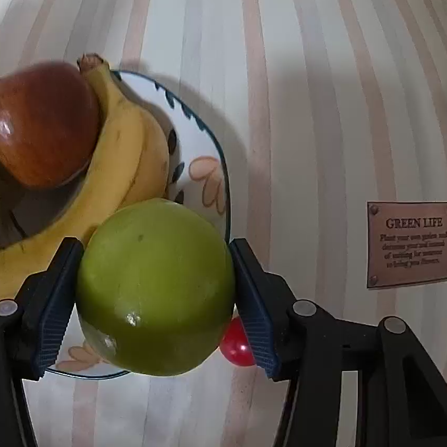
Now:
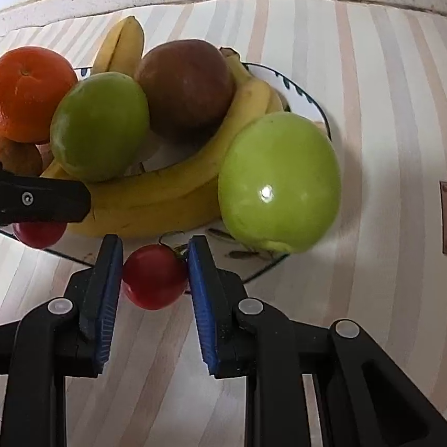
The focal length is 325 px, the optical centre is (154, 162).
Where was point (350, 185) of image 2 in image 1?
[256, 220]
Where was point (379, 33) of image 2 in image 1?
[295, 1]
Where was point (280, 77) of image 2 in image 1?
[162, 90]
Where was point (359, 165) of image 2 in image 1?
[268, 192]
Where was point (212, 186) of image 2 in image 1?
hidden
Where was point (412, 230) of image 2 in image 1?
[331, 268]
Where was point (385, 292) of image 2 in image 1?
hidden
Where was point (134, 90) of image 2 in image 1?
out of view
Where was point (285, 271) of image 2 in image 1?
hidden
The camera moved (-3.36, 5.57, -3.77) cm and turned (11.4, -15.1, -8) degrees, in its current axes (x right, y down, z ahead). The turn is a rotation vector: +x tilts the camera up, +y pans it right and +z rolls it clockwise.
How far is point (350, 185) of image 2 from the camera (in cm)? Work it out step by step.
Same point in image 1: (256, 220)
Lens distortion: too large to triangulate
Depth by eye: about 17.1 cm
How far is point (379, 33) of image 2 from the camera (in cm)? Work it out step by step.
Same point in image 1: (295, 1)
Lens distortion: too large to triangulate
Depth by eye: about 22.4 cm
